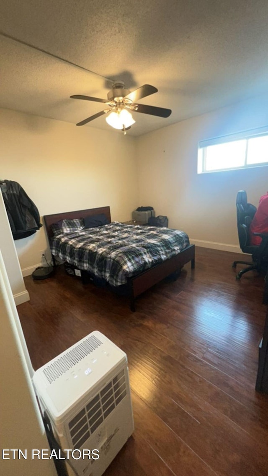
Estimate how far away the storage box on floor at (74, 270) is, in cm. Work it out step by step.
Opposite edges: (64, 266), (84, 276)
Actual span ~ 34.9 cm
Span in the image = sqrt((84 - 64)**2 + (276 - 266)**2) = 22 px
Focal length ~ 180 px
Distance from the camera = focal length * actual span / span in the image = 180 * 34.9 / 22 = 285.5 cm
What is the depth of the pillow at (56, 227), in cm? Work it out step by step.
Opposite edges: (57, 222), (57, 235)
Actual span ~ 24.5 cm
Span in the image = 235 - 222 = 13 px
Distance from the camera = focal length * actual span / span in the image = 180 * 24.5 / 13 = 339.2 cm
